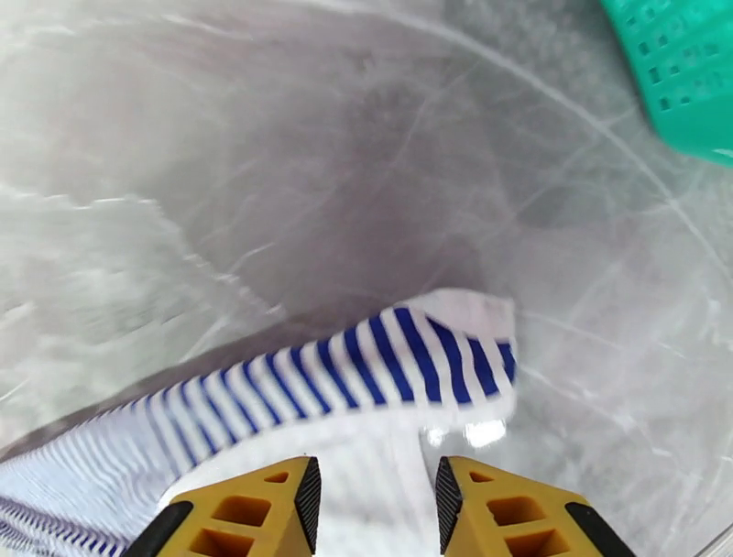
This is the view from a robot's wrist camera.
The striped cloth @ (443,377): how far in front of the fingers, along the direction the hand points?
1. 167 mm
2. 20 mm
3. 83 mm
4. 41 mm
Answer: 4
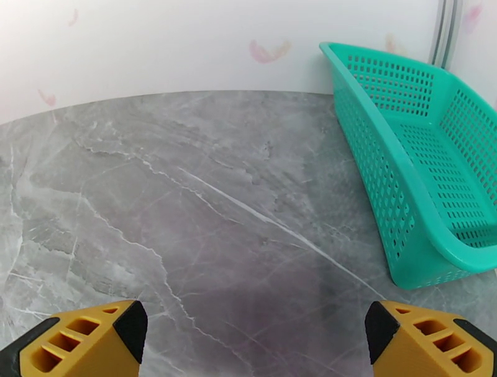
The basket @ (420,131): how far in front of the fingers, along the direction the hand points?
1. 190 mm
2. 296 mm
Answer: 2
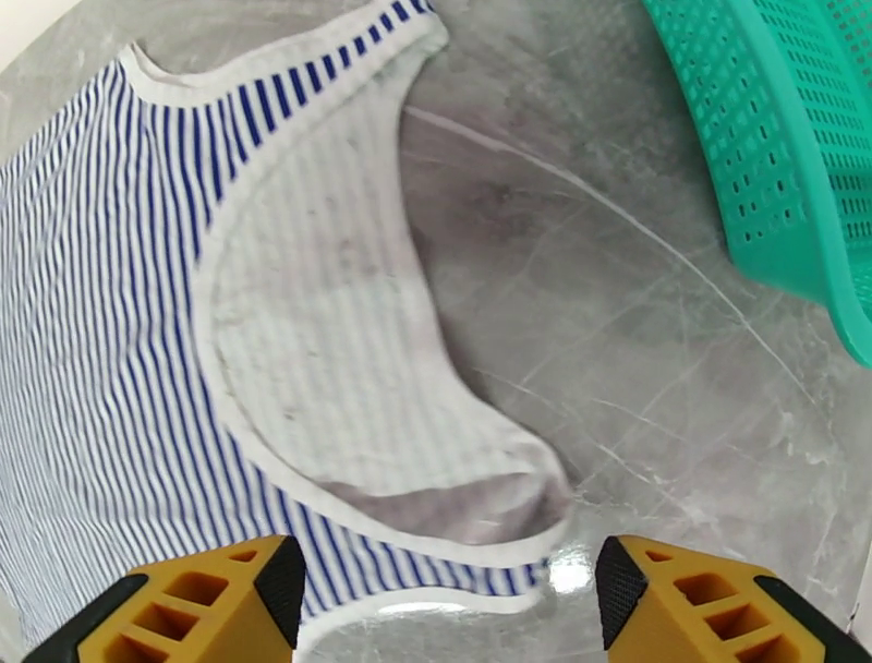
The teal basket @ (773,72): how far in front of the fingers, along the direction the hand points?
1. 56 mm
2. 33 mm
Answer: 1
